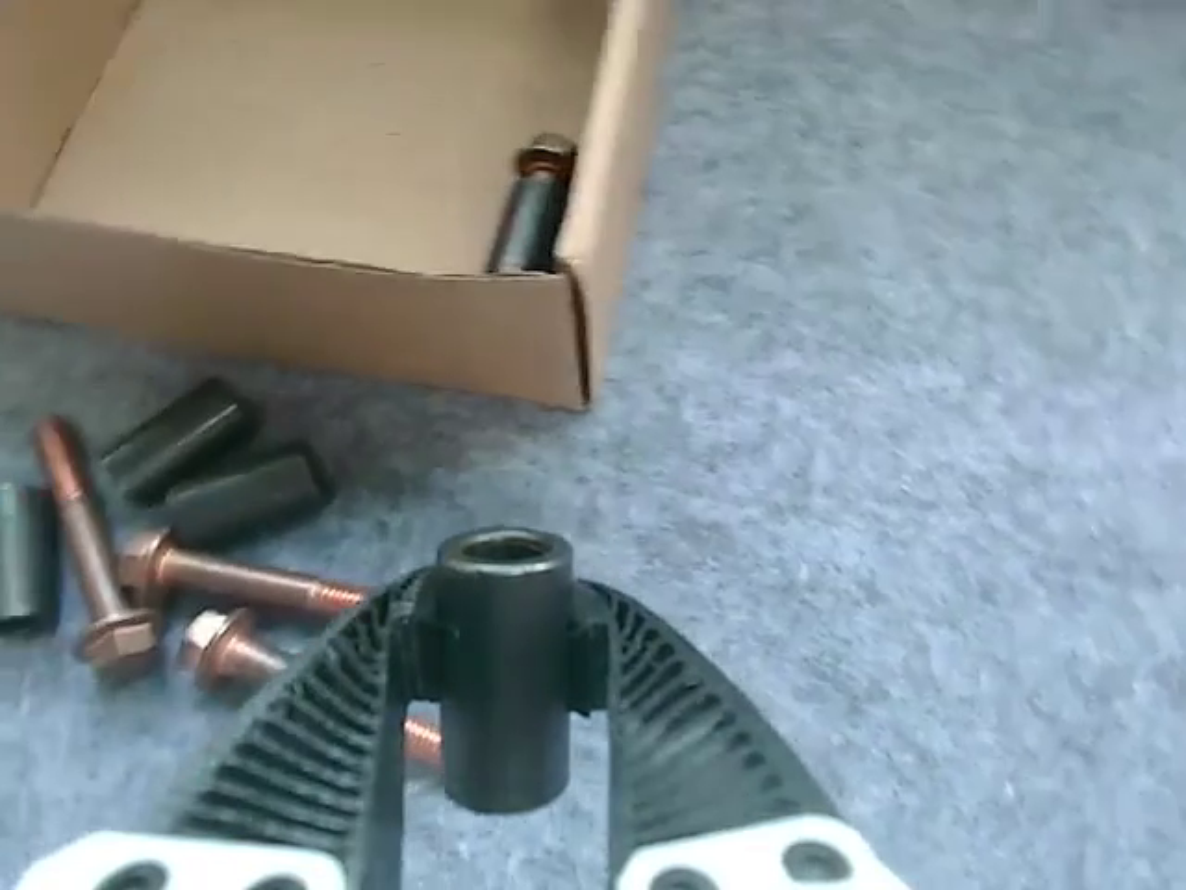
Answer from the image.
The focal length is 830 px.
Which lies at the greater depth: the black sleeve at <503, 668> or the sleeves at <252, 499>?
sleeves
